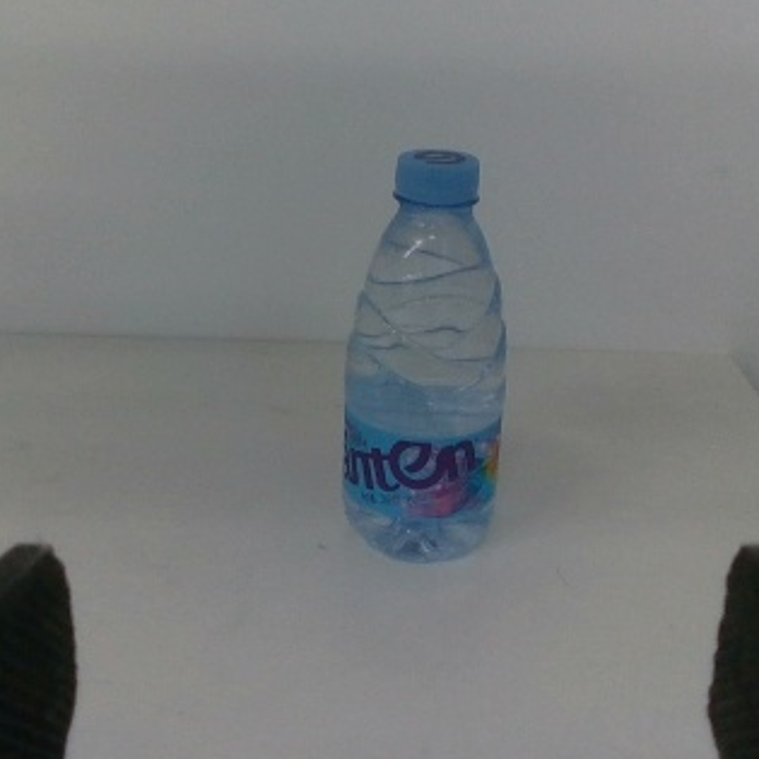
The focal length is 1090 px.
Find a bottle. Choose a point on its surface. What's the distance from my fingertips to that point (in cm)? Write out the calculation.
Where the fingertips would meet: at (406, 613), depth ≈ 11.9 cm
Bottle: at (427, 338), depth ≈ 42.8 cm
Ahead = object depth - fingertip depth = 42.8 - 11.9 = 30.9 cm
Right of the fingertips ≈ 2.6 cm
Down from the fingertips ≈ -2.5 cm
Total distance = √(ahead² + right² + down²) = √(30.9² + 2.6² + (-2.5)²) = 31.1 cm
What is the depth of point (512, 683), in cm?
39.3
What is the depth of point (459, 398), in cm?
43.5
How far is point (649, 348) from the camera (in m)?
0.677
